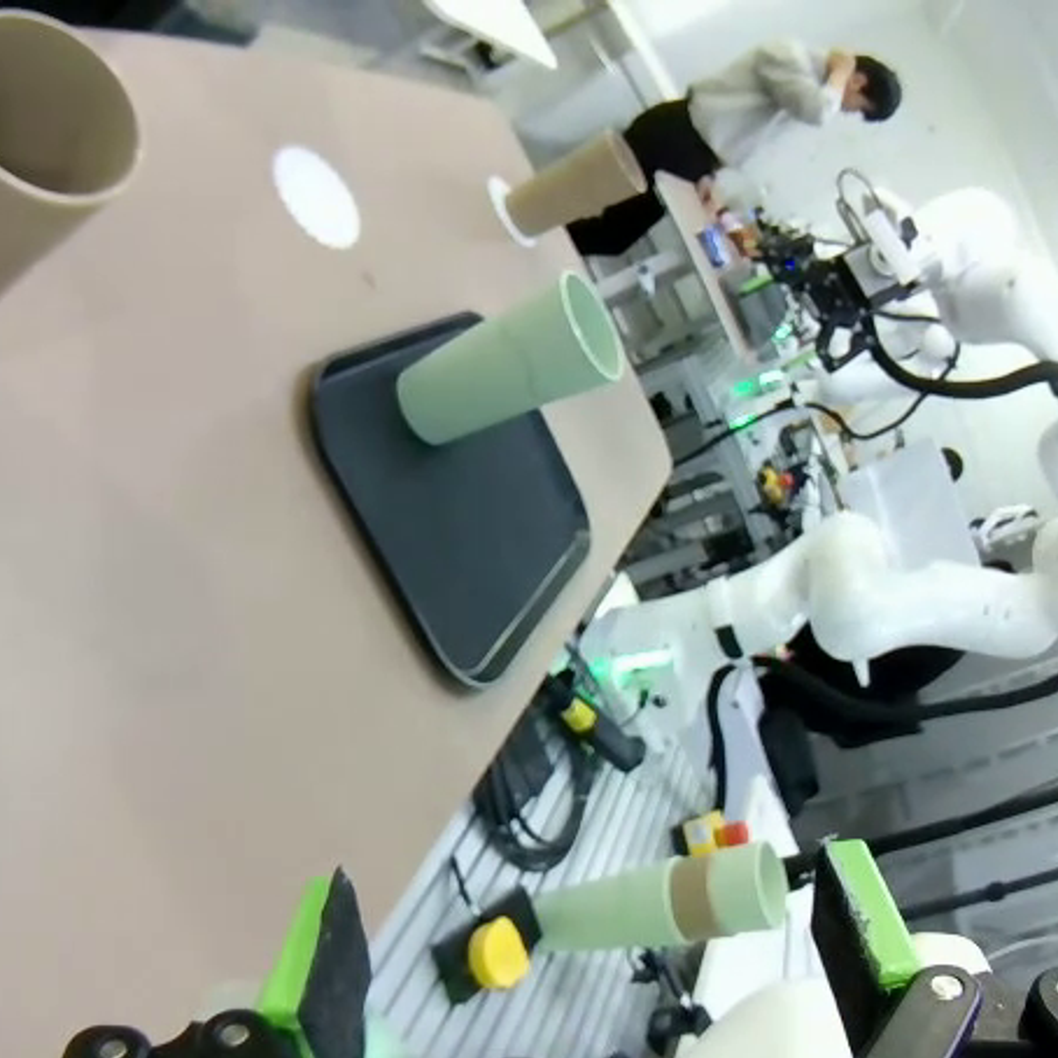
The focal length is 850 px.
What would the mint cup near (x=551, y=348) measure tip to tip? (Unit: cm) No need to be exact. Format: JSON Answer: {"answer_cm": 17}
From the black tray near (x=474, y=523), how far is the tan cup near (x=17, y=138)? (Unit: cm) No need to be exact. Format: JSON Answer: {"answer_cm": 47}
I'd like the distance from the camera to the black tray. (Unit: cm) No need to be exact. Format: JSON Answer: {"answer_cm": 68}
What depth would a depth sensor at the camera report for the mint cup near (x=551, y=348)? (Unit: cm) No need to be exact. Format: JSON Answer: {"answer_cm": 57}
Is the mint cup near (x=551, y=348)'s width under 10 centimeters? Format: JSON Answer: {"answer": true}
